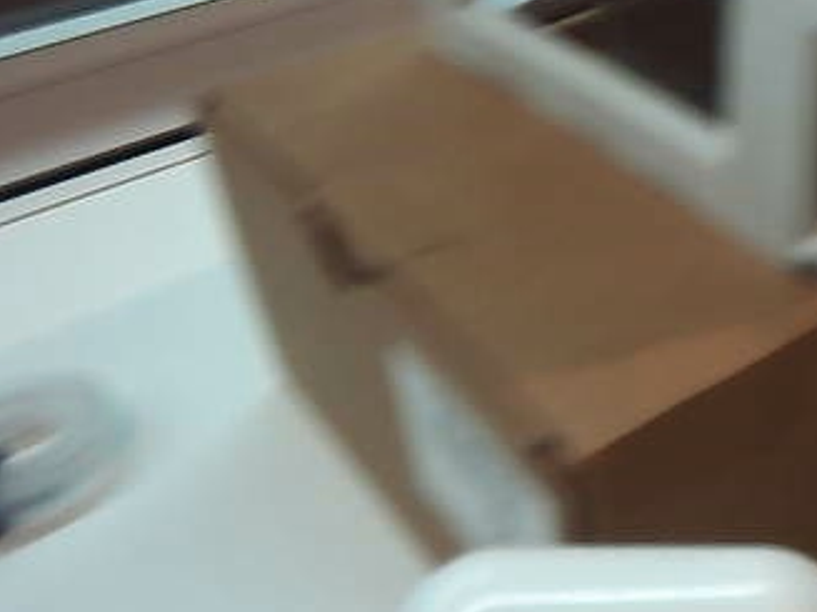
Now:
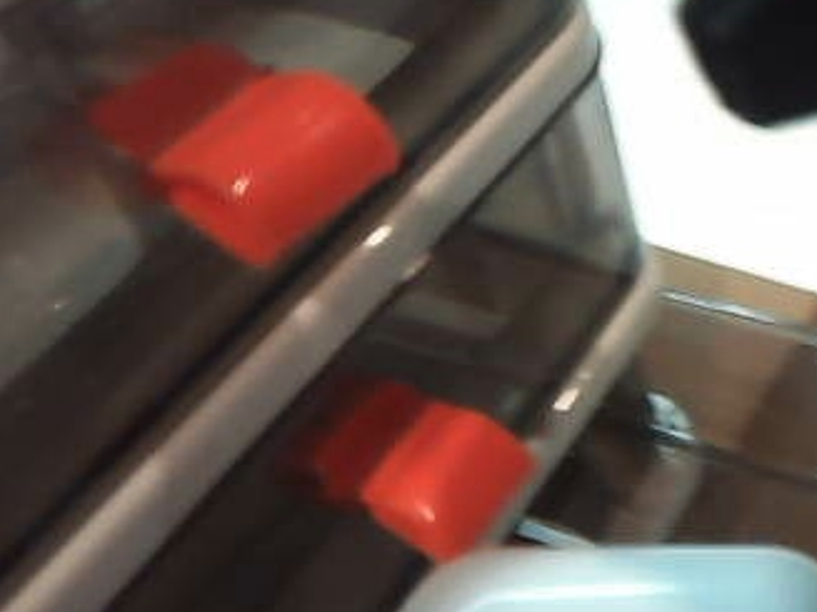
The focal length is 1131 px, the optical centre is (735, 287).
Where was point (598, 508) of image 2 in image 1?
out of view
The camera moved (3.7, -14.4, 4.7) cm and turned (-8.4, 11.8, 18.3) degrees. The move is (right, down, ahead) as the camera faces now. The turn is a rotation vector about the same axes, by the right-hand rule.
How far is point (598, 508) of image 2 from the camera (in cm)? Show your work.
Match in image 1: out of view, so can't triangulate
Estimated depth ≈ 21.2 cm
